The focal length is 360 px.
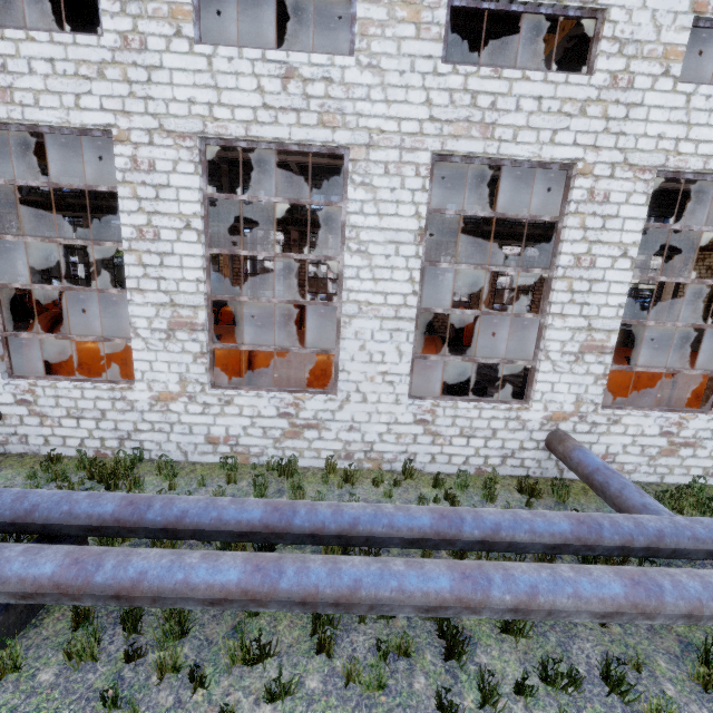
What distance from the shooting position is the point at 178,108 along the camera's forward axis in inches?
263

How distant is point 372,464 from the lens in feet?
27.9

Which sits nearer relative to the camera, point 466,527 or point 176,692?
point 176,692

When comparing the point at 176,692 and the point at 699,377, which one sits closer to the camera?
the point at 176,692

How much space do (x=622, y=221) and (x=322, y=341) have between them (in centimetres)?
788

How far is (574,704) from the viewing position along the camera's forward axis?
4047 mm

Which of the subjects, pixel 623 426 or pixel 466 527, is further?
pixel 623 426

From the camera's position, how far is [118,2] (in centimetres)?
628

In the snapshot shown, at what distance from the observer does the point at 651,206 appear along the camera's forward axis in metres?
24.5

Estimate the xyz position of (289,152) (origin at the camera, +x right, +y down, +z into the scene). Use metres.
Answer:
(-1.44, -4.36, 7.61)

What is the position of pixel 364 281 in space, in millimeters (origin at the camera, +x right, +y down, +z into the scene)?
(176, -1580, 7492)

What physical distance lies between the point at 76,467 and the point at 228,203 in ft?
66.9

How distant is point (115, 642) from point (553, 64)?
1551cm

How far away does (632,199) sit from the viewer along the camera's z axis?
720 cm

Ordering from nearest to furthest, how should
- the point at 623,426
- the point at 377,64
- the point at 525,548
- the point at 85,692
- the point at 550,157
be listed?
1. the point at 85,692
2. the point at 525,548
3. the point at 377,64
4. the point at 550,157
5. the point at 623,426

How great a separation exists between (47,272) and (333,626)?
30.8 meters

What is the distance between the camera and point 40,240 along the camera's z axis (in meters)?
7.33

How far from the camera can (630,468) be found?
8656 mm

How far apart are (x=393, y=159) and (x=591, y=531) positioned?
23.3 ft

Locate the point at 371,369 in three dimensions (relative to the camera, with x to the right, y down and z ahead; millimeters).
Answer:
(336, 286, 7957)

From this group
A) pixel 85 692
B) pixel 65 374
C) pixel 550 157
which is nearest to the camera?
pixel 85 692

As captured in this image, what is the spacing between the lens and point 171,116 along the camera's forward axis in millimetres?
6707

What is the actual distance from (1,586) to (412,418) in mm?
6842
